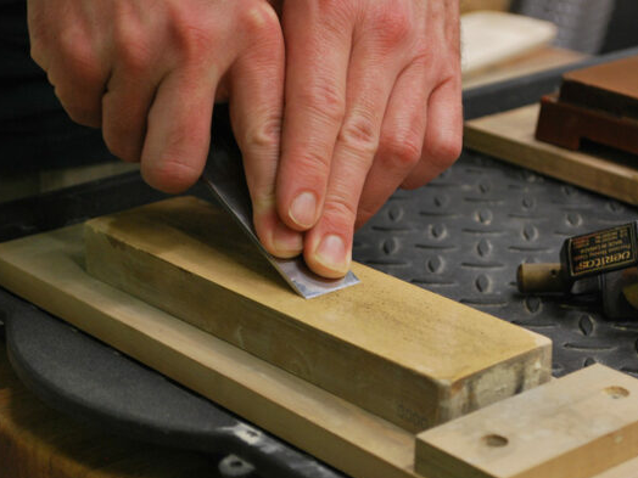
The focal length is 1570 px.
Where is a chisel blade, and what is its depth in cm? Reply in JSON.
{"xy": [241, 211], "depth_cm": 60.5}
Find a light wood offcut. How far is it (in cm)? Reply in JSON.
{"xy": [549, 438], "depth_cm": 49.4}
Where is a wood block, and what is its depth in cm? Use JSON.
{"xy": [269, 389], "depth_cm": 54.2}
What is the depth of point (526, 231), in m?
0.724
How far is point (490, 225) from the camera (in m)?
0.730
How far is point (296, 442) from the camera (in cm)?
53.2
